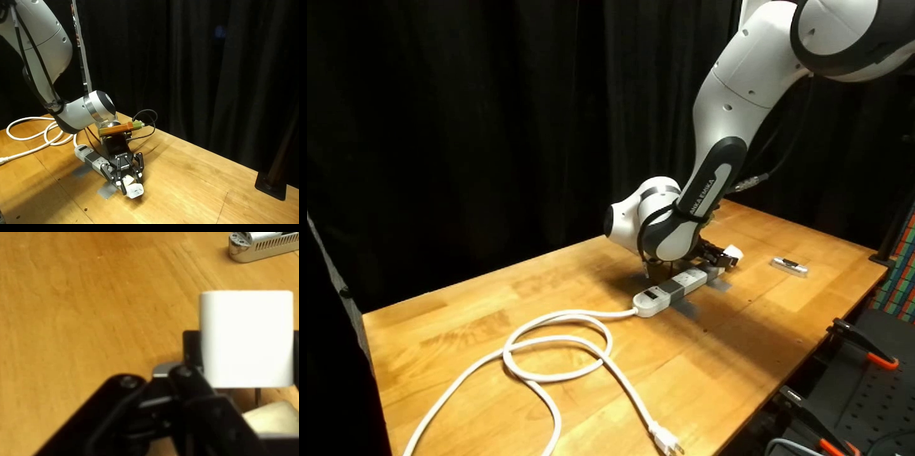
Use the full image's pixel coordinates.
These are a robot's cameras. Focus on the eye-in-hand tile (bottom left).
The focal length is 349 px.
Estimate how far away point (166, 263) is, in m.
0.265
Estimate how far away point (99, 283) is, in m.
0.243
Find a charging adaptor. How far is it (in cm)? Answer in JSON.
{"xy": [247, 339], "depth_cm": 15.0}
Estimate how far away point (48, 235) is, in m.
0.279
